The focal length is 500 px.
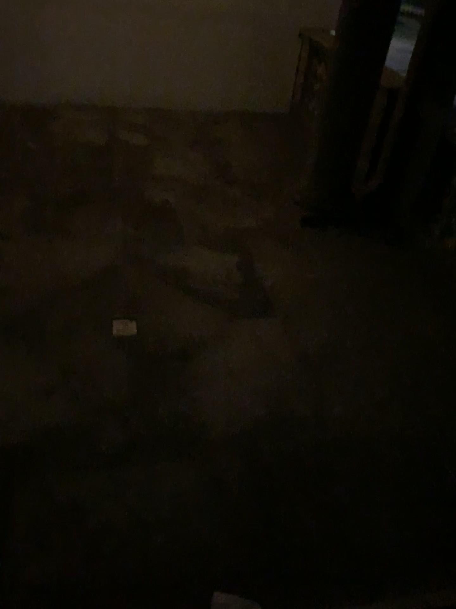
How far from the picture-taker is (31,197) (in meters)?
4.19

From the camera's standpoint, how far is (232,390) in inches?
106

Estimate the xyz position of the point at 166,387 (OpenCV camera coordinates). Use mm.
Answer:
(-322, 475, 2660)

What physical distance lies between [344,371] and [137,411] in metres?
1.20

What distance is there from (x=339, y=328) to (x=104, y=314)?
1.48 m

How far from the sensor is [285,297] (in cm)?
341

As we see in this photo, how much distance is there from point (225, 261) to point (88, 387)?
4.93 ft

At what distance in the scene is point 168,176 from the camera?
478 cm

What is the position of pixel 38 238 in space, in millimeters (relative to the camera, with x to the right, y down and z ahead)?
(-1397, -443, 3709)

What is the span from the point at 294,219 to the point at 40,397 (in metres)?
2.67

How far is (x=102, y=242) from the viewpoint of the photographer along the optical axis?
3738mm

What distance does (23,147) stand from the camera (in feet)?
16.2

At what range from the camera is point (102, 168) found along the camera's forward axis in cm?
474

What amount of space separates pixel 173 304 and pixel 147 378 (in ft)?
2.19

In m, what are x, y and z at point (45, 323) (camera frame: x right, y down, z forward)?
(-1.07, 0.15, 2.95)

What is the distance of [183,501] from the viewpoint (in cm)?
214

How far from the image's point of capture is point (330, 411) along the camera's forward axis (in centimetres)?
265
